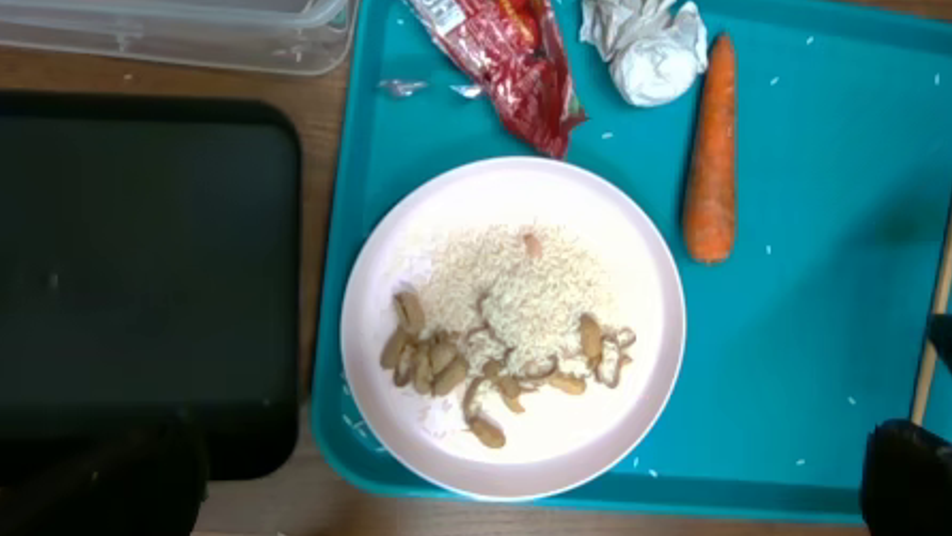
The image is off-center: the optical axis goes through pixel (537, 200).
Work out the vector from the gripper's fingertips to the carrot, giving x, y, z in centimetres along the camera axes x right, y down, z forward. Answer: (9.8, -4.0, 28.7)
